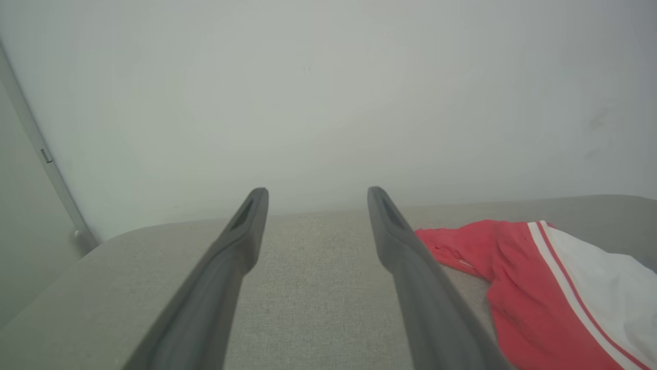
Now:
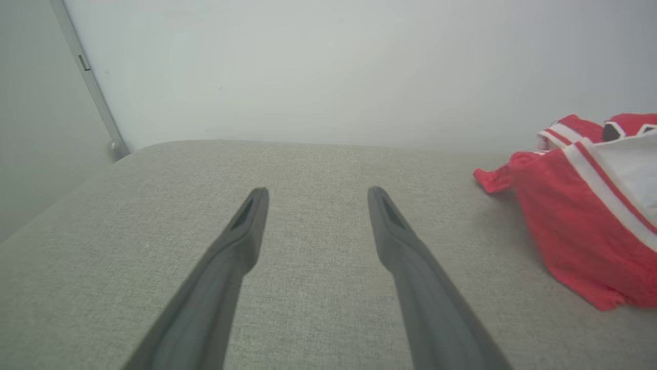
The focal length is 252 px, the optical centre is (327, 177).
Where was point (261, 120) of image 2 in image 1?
[229, 192]
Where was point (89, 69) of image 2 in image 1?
[51, 160]
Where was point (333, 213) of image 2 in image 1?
[297, 298]
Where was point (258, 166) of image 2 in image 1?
hidden
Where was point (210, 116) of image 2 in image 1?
[177, 194]
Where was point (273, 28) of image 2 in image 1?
[233, 111]
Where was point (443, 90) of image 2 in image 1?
[393, 149]
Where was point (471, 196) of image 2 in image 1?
hidden
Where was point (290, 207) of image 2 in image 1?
[257, 297]
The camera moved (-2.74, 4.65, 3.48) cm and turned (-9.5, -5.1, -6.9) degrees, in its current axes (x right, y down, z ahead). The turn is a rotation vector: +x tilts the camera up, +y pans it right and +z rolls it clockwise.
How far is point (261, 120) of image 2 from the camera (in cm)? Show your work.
Match in image 1: (229, 192)
Lens distortion: small
Without the rotation = (229, 192) rotated by (9.5, 5.1, 6.9) degrees = (255, 140)
Shift in y = 140 − 120 = 20 px
Pixels from centre = 140 − 177 = -37 px
Depth = (focal length × move down − pixels from centre × move ahead) ÷ shift = (252 × 4.65 − (-37) × 3.48) ÷ 20 = (1171.8 − (-128.76)) ÷ 20 = 1300.56 ÷ 20 = 65.0 cm
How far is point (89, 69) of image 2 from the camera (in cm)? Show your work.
Match in image 1: (51, 160)
Lens distortion: too large to triangulate
Depth ≈ 59.8 cm
